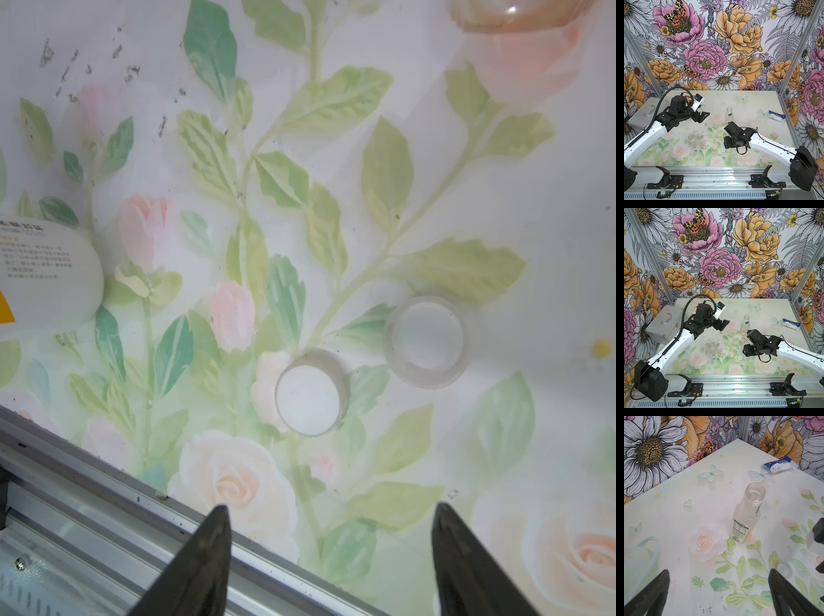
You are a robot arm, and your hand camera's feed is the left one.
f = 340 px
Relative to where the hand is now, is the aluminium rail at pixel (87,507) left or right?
The answer is left.
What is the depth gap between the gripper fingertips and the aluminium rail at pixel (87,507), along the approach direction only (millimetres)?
114 millimetres in the pointing direction.
